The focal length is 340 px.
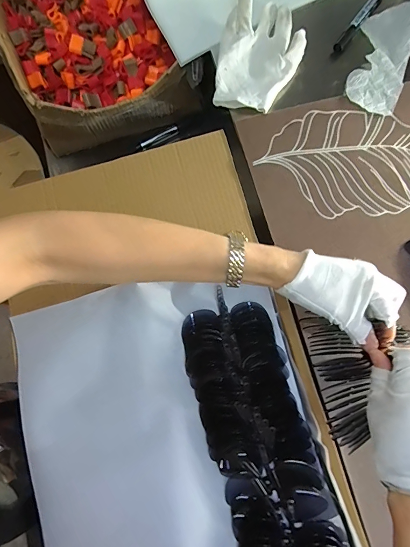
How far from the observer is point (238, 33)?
488 mm

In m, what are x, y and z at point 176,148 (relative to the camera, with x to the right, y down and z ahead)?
(-0.037, -0.160, 0.447)

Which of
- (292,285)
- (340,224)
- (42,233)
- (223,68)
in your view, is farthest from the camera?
(223,68)

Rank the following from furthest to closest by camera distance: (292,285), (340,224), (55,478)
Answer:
(340,224) → (55,478) → (292,285)

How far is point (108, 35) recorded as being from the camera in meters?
0.582

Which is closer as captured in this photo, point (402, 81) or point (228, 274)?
point (228, 274)

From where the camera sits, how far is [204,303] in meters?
0.400

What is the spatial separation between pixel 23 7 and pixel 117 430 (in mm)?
725

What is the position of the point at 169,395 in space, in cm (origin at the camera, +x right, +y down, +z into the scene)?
(-4.0, 13.9, 37.2)

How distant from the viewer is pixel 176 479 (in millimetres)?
347

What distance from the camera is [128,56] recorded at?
1.906 ft

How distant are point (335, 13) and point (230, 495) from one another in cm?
67.7

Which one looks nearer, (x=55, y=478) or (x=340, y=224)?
(x=55, y=478)

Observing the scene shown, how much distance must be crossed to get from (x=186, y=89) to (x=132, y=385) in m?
0.468

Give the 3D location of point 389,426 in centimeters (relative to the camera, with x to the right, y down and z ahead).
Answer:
(15.2, 12.6, 26.7)

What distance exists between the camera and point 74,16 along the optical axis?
0.597 meters

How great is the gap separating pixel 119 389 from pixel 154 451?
7.7 cm

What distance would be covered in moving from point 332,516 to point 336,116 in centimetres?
48.2

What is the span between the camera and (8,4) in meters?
0.628

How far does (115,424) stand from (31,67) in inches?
23.19

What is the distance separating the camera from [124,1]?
58.9 cm

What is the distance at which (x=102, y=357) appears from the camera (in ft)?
1.244

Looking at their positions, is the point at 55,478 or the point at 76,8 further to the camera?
the point at 76,8
